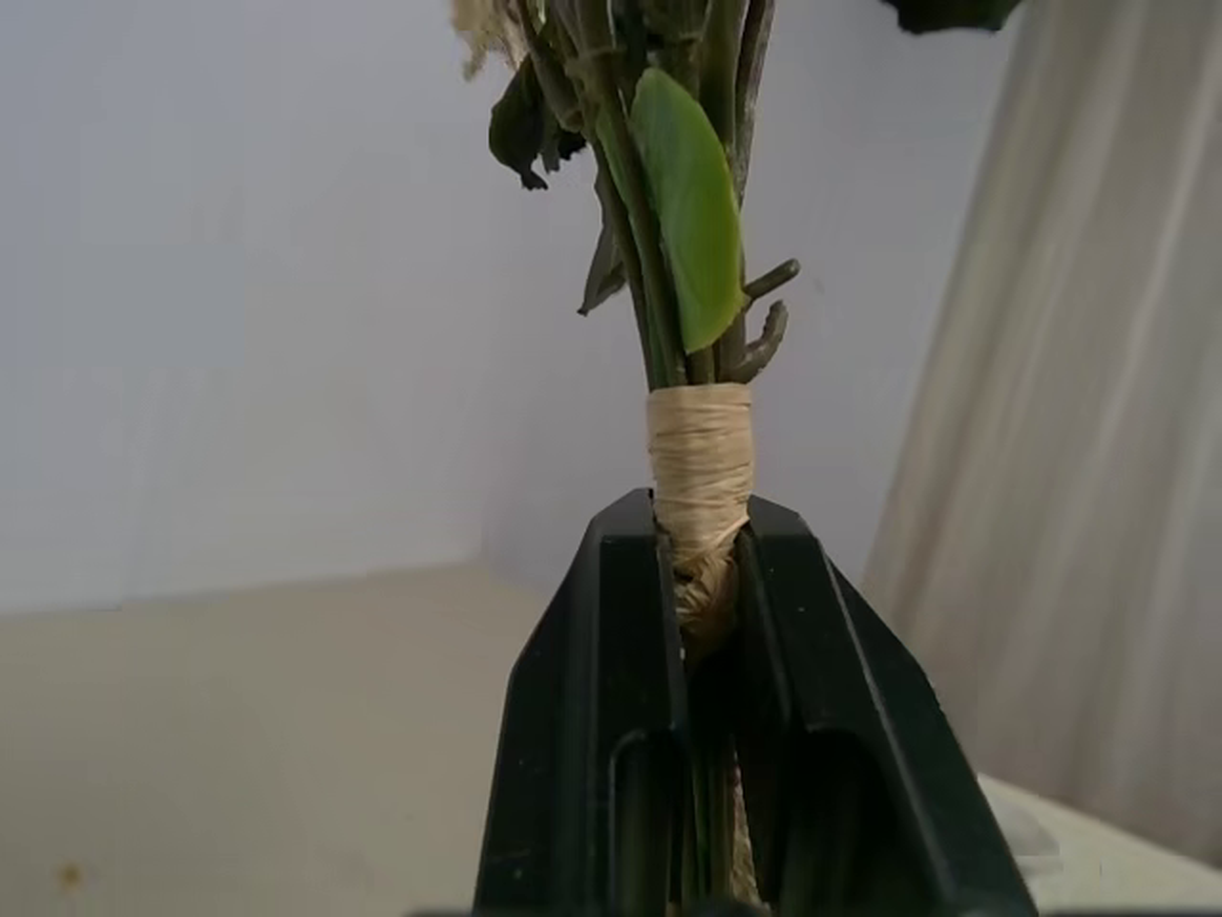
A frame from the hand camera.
### Quick question, how long is the green leaf located at 673,132 in inches? Format: JSON
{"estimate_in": 1.1}

